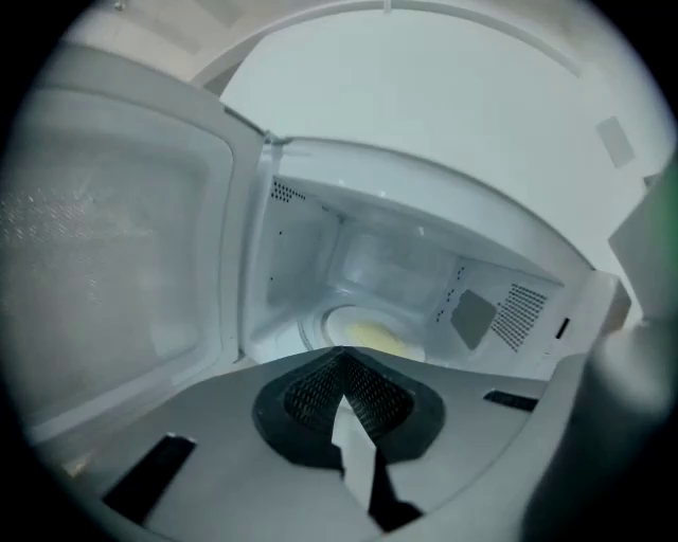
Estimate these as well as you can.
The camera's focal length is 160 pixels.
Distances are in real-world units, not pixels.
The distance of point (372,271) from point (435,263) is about 15.0 centimetres.
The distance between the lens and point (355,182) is 11.2 centimetres.
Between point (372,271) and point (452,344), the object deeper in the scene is point (372,271).
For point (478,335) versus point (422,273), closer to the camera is point (478,335).
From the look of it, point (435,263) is 33.2 centimetres from the camera.
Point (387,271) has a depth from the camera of 37.6 centimetres.
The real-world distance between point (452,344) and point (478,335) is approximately 5.5 centimetres.
